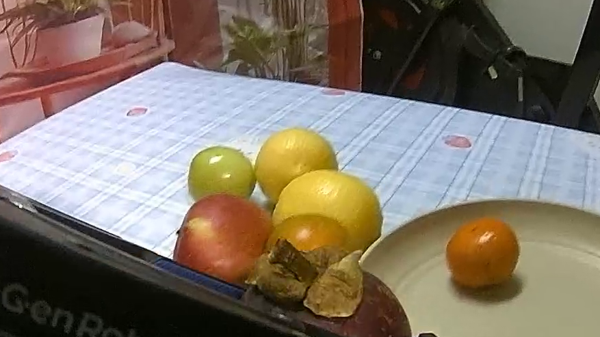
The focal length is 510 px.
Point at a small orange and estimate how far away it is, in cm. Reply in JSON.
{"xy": [481, 251], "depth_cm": 25.7}
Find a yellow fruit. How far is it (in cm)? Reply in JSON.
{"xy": [336, 195], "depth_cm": 28.0}
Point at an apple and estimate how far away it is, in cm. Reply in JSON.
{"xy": [226, 229], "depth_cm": 25.0}
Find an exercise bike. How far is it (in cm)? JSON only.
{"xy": [435, 44], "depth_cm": 122.8}
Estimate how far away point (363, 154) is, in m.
0.427
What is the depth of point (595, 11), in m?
0.838
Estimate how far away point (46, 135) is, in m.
0.526
